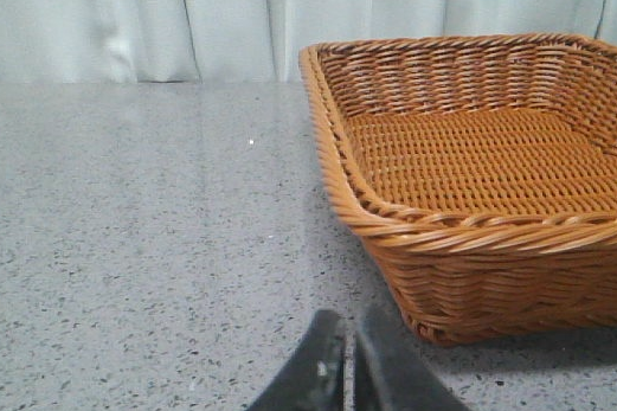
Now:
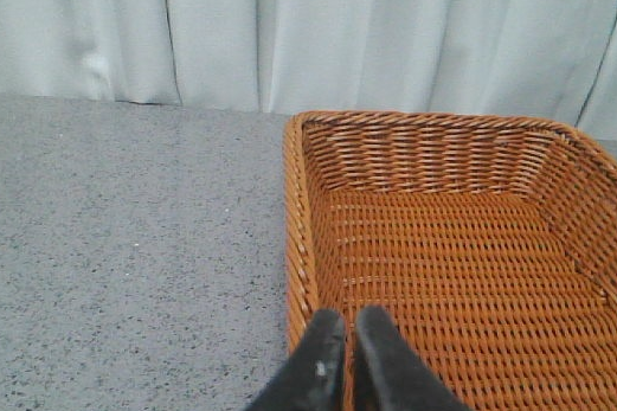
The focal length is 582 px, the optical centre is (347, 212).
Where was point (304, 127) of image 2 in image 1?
[319, 55]
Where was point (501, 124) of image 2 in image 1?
[512, 40]
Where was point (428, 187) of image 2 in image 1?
[446, 109]
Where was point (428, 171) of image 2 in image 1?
[444, 93]
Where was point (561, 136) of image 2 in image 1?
[573, 46]
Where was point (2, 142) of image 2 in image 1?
[35, 114]
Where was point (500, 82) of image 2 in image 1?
[507, 26]
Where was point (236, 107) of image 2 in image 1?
[253, 78]
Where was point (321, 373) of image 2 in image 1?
on the gripper
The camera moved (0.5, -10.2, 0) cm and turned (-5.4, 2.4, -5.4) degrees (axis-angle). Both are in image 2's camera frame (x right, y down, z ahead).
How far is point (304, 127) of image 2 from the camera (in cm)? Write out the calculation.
In image 1: (319, 55)
Lens distortion: small
With the camera's turn undone = (319, 55) rotated by (5.4, -2.4, 5.4) degrees = (311, -9)
Parallax in y = -9 - 127 = -136 px
Pixels from centre = -9 - 212 = -221 px
Depth = (focal length · move down - pixels from centre · move ahead) / parallax = (582 · (-10.2) - (-221) · 0) / (-136) = (-5936.4 - 0) / (-136) = -5936.4 / (-136) = 43.6 cm
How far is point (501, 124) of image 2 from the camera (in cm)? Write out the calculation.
In image 1: (512, 40)
Lens distortion: small
With the camera's turn undone = (512, 40) rotated by (5.4, -2.4, 5.4) degrees = (509, -3)
Parallax in y = -3 - 124 = -127 px
Pixels from centre = -3 - 212 = -215 px
Depth = (focal length · move down - pixels from centre · move ahead) / parallax = (582 · (-10.2) - (-215) · 0) / (-127) = (-5936.4 - 0) / (-127) = -5936.4 / (-127) = 46.7 cm
